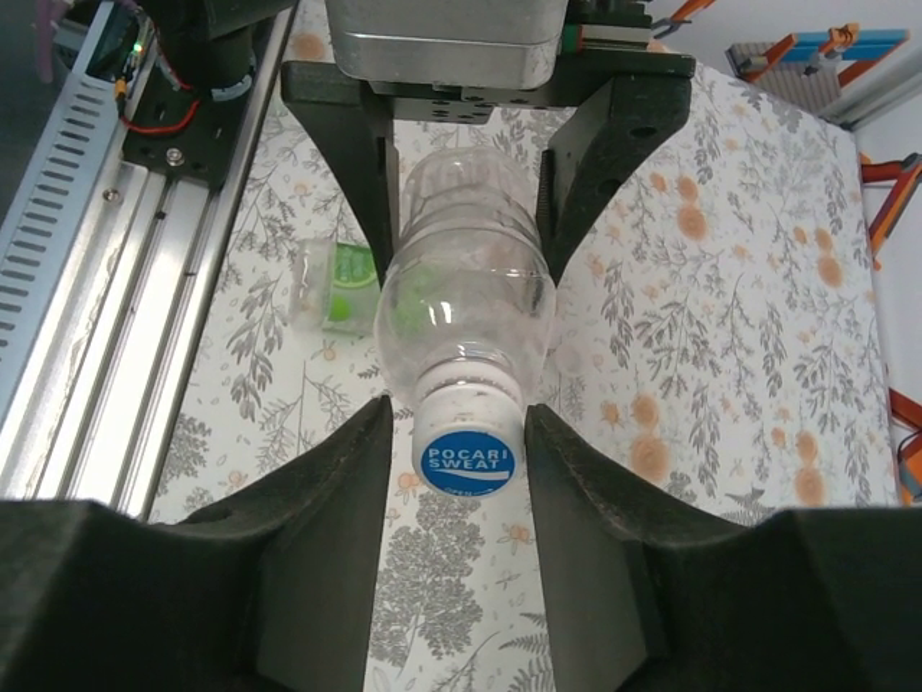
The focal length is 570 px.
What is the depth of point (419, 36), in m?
0.10
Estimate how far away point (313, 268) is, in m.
0.38
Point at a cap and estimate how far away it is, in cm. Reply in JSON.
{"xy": [468, 424], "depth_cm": 13.8}
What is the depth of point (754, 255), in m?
0.62
